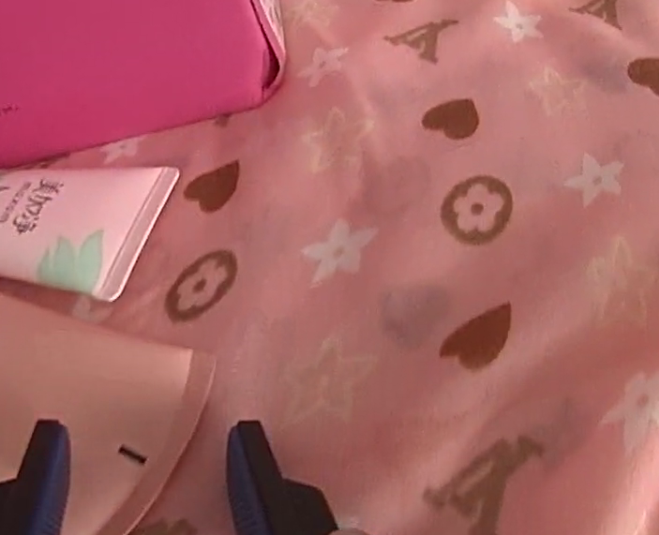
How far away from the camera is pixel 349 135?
6.84 inches

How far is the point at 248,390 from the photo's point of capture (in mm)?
132

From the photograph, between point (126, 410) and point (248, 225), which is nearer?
point (126, 410)

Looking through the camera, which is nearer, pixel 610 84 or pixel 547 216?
pixel 547 216

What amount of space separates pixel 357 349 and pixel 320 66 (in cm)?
10.7

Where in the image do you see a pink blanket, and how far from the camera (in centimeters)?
[591,192], 14.7 centimeters

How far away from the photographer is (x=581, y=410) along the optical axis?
112 millimetres

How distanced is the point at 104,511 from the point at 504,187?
0.13m

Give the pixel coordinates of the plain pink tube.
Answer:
(76, 419)

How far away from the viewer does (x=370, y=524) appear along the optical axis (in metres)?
0.11

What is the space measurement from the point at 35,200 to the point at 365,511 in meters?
0.13

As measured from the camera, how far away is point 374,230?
0.15m

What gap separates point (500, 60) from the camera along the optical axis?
0.599 ft

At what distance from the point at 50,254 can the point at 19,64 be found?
0.07 meters

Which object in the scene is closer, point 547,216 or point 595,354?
point 595,354

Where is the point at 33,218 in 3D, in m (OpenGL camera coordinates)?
(-0.088, 0.016, -0.156)

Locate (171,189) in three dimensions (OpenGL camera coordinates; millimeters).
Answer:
(-49, 24, -173)

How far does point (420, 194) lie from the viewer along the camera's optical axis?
15.7cm

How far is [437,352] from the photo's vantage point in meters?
0.13
